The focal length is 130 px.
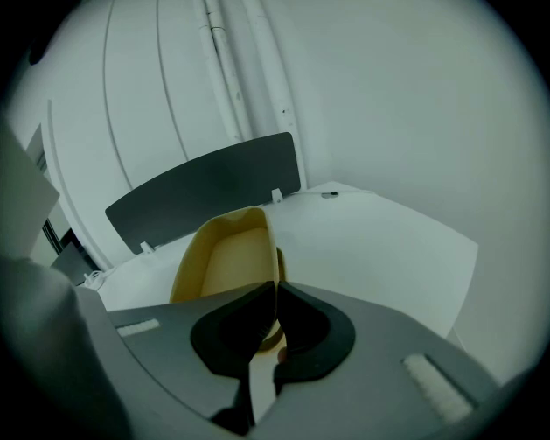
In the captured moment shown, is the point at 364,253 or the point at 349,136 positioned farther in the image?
the point at 349,136

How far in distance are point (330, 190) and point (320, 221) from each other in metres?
0.228

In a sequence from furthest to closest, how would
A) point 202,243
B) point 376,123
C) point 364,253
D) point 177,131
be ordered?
point 177,131 > point 376,123 > point 364,253 > point 202,243

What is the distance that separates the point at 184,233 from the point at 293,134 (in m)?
0.580

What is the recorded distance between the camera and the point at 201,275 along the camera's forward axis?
157 mm

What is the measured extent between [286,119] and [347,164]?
307 mm

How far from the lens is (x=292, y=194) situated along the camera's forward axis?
22.40 inches

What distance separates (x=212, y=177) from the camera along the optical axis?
0.411 meters

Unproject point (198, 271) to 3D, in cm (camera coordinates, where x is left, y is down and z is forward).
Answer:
(10.2, 6.9, 15.7)

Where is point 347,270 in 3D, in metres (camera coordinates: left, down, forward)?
(-0.135, 0.095, 0.219)

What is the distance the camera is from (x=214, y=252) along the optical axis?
191mm

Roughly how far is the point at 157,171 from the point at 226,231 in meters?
0.522

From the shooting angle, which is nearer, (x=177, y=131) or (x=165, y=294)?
(x=165, y=294)

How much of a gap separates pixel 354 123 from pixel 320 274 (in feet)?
1.654

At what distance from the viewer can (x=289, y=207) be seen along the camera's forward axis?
476mm

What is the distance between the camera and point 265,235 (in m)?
0.192

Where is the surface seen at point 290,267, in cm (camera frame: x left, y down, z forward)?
(-3.2, 9.7, 26.1)

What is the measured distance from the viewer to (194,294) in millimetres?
147

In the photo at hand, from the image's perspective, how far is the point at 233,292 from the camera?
0.285 feet

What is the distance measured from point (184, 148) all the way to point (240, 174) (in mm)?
281

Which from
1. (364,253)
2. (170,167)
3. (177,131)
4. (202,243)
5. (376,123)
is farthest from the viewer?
(170,167)

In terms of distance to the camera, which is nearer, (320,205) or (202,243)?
(202,243)

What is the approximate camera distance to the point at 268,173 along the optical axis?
468 mm
